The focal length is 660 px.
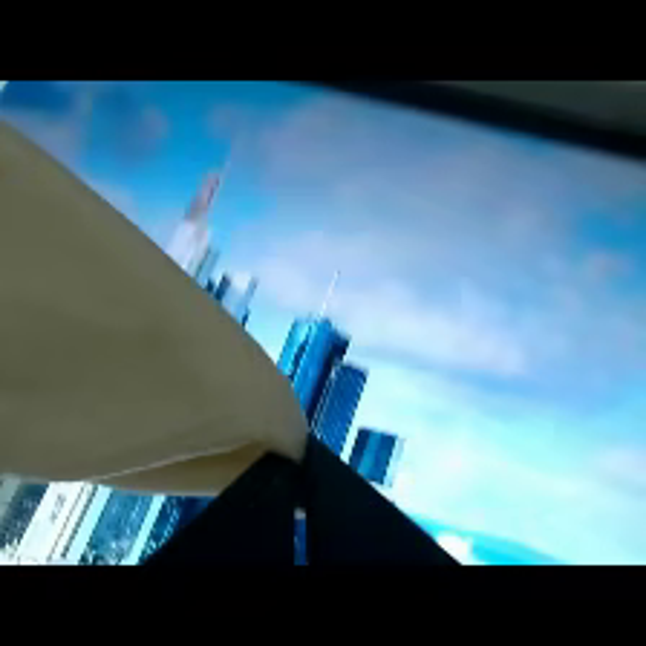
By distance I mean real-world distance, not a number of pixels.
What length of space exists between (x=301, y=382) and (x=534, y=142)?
442 millimetres

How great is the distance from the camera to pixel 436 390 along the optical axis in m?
0.673

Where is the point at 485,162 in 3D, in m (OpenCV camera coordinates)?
(0.252, -0.241, 0.812)

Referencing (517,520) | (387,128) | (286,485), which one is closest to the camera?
(286,485)

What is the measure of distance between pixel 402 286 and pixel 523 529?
11.03 inches

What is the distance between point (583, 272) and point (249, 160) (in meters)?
0.412

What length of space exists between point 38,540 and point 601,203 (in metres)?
0.713

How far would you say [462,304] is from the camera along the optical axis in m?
0.720

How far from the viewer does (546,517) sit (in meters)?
0.611

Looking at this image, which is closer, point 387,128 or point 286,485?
point 286,485

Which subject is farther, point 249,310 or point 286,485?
point 249,310

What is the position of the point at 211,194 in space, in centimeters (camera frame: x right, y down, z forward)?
(-8.2, -19.7, 79.1)

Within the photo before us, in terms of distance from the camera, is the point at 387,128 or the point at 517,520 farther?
the point at 387,128

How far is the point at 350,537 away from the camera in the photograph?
0.110 meters

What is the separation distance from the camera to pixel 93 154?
0.822 meters

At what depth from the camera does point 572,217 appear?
30.37 inches

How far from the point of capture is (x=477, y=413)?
2.168 ft

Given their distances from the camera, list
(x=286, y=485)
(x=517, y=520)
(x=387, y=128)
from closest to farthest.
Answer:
(x=286, y=485) → (x=517, y=520) → (x=387, y=128)

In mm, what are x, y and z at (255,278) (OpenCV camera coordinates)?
(-28, -89, 731)

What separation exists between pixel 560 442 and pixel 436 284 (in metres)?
0.211

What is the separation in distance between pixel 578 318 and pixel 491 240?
130 mm

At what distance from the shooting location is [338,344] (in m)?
0.696

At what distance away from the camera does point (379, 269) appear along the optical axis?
0.740 metres
